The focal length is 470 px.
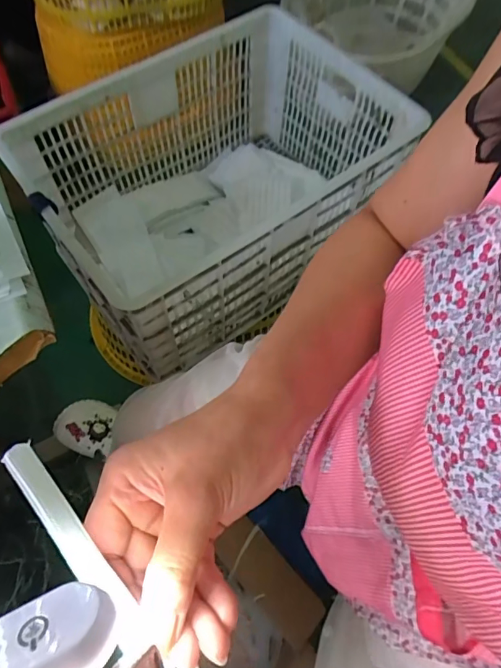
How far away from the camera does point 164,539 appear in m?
0.207

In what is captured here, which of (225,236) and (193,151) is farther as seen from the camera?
(193,151)

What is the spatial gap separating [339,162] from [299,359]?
836 mm

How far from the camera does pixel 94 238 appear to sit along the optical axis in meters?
0.928

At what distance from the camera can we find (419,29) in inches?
79.97

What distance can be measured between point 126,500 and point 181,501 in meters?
0.036

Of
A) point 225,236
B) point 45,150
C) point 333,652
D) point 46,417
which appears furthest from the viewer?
point 46,417

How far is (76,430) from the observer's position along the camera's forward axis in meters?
0.974

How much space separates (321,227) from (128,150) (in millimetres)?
434

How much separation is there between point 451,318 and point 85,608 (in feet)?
0.647

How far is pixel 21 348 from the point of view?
1.404ft

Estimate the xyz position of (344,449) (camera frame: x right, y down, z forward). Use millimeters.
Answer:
(88, 108, 444)

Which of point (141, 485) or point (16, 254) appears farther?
point (16, 254)

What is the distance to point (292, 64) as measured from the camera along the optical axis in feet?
2.995

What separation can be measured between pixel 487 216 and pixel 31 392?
1.011 m

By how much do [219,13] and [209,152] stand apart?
0.609 m

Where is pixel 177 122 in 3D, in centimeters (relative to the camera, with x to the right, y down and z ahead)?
(-15.4, -44.5, 96.6)

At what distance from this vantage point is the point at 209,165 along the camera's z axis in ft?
3.588

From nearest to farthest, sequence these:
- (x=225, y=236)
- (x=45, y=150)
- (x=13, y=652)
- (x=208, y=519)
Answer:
(x=13, y=652) < (x=208, y=519) < (x=45, y=150) < (x=225, y=236)

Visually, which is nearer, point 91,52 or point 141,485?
point 141,485

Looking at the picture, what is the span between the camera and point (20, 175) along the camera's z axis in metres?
0.692

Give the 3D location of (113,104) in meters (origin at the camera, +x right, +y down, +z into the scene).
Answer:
(-0.246, -0.412, 0.820)

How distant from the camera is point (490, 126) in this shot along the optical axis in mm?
220
